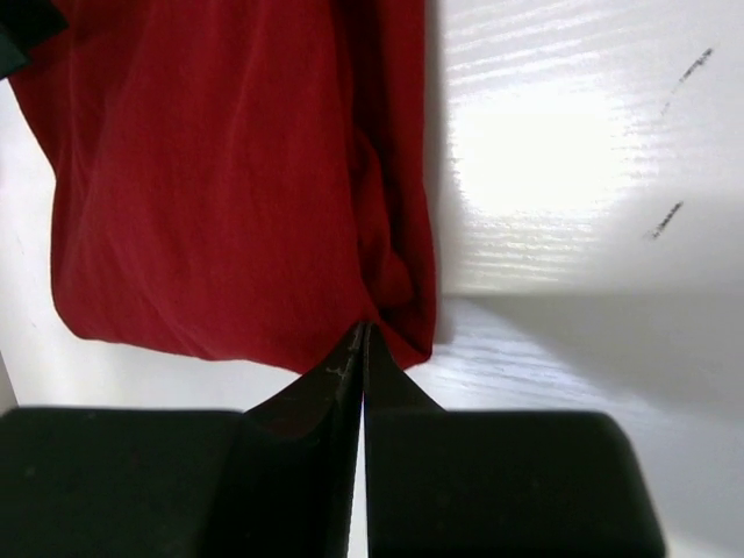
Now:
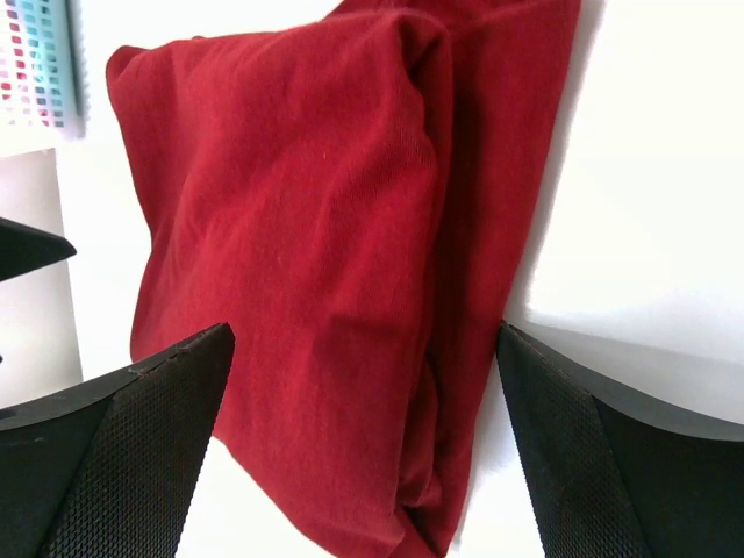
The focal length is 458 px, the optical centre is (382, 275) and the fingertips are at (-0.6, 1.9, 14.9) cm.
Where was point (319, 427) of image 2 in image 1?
[259, 213]
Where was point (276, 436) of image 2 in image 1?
[216, 259]
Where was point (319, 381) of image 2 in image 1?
[248, 165]
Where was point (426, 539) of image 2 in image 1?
[407, 340]
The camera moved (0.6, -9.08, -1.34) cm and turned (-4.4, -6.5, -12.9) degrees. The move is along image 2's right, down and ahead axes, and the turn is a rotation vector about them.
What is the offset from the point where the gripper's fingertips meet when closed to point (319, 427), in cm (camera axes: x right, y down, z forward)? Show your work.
In image 1: (259, 213)
Lens distortion: small
Corrected for the turn = (259, 213) rotated by (4.4, 6.5, 12.9) degrees = (332, 159)
Parallax in y = 159 - 427 = -268 px
Pixels from centre = 159 - 275 = -116 px
Depth = (focal length · move down - pixels from centre · move ahead) / parallax = (458 · (-9.08) - (-116) · (-1.34)) / (-268) = (-4158.64 - 155.44) / (-268) = -4314.08 / (-268) = 16.1 cm
Right of the camera = (x - centre x) · depth / focal length = (319 - 382) · 16.1 / 458 = -2.2 cm
Down from the camera = (y - centre y) · depth / focal length = (427 - 275) · 16.1 / 458 = 5.3 cm
Offset = (right, down, depth) - fingertips = (-2.2, 5.3, 16.1) - (-0.6, 1.9, 14.9) = (-1.6, 3.4, 1.2) cm
Is that point where the fingertips would close? no
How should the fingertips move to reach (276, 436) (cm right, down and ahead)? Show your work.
In image 1: (216, 259)
Lens distortion: small
Corrected for the turn = (216, 259) rotated by (4.4, 6.5, 12.9) degrees = (283, 195)
Parallax in y = 195 - 436 = -241 px
Pixels from centre = 195 - 275 = -80 px
Depth = (focal length · move down - pixels from centre · move ahead) / parallax = (458 · (-9.08) - (-80) · (-1.34)) / (-241) = (-4158.64 - 107.2) / (-241) = -4265.84 / (-241) = 17.7 cm
Right of the camera = (x - centre x) · depth / focal length = (276 - 382) · 17.7 / 458 = -4.1 cm
Down from the camera = (y - centre y) · depth / focal length = (436 - 275) · 17.7 / 458 = 6.2 cm
Offset = (right, down, depth) - fingertips = (-4.1, 6.2, 17.7) - (-0.6, 1.9, 14.9) = (-3.5, 4.3, 2.8) cm
Is that point where the fingertips would close? no
